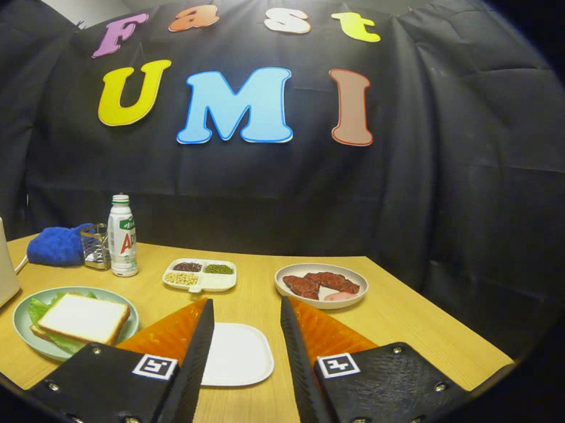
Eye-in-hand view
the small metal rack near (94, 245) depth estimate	41.3 cm.
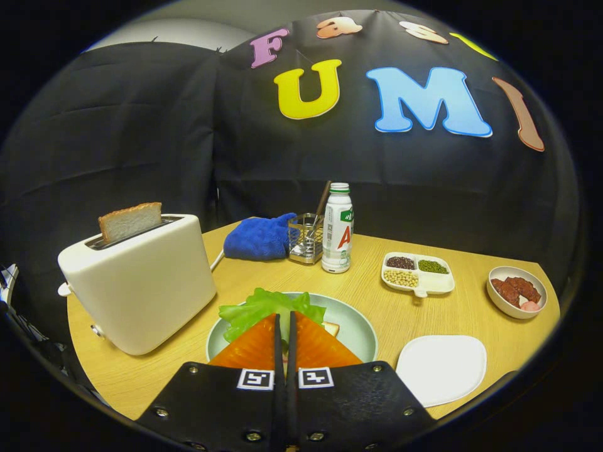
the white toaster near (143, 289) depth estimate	17.7 cm.
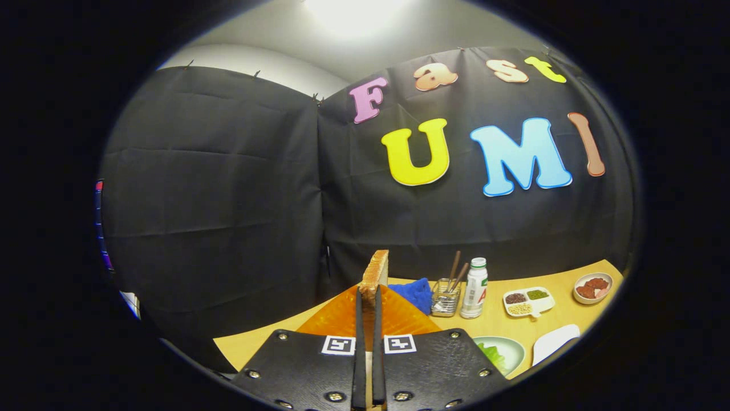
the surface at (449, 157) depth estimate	62.5 cm.
